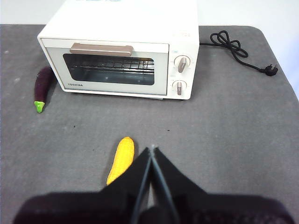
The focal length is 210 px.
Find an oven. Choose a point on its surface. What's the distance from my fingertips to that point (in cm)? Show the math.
Where the fingertips would meet: pixel (153, 151), depth ≈ 13.4 cm
Oven: pixel (122, 50), depth ≈ 45.1 cm
Forward = object depth − fingertip depth = 45.1 − 13.4 = 31.7 cm
Right of the fingertips ≈ -6.5 cm
Down from the fingertips ≈ -15.6 cm
Straight-line distance = √(forward² + right² + down²) = √(31.7² + (-6.5)² + (-15.6)²) = 35.9 cm
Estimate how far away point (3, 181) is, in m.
0.46
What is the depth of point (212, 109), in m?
0.59
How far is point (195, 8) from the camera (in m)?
0.54
